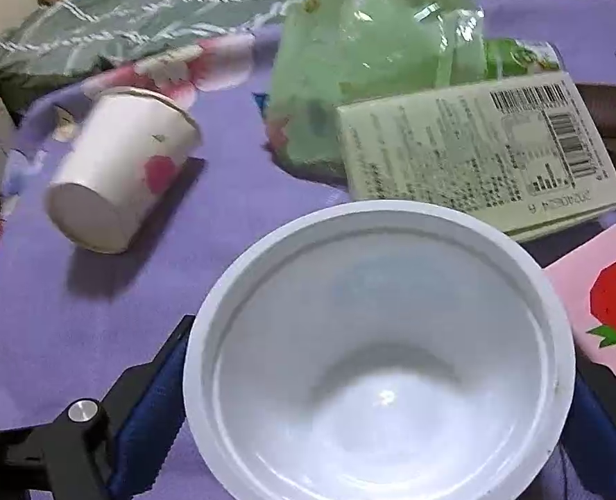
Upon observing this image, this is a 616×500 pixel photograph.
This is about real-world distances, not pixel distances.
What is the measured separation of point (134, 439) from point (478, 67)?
0.220m

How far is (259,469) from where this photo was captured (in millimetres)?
88

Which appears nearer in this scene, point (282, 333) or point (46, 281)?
point (282, 333)

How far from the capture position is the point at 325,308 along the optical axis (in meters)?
0.116

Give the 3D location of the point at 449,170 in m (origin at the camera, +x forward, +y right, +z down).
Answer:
(0.159, 0.056, -0.031)

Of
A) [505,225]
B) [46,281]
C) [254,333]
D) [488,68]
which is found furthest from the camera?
[46,281]

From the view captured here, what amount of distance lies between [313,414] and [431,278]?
0.049 meters

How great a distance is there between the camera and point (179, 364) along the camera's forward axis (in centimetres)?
9.8

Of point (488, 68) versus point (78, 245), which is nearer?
point (488, 68)

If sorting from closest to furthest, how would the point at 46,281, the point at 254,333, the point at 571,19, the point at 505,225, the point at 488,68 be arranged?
1. the point at 254,333
2. the point at 505,225
3. the point at 488,68
4. the point at 46,281
5. the point at 571,19

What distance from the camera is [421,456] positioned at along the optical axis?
3.85 inches

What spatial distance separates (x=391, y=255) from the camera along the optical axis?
0.370 feet

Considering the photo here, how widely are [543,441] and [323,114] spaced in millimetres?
190

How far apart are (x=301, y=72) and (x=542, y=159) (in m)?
0.145

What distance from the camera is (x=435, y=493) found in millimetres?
83

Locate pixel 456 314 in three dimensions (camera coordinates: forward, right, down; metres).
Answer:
(0.109, 0.039, 0.018)

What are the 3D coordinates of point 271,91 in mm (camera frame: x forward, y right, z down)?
(249, -24, -97)

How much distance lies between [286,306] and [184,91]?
0.280m

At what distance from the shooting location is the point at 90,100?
13.45 inches

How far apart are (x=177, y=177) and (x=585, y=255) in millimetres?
227

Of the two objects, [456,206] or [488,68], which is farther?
[488,68]

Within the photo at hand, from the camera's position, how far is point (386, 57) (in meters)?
0.205

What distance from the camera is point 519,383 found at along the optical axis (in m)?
0.091
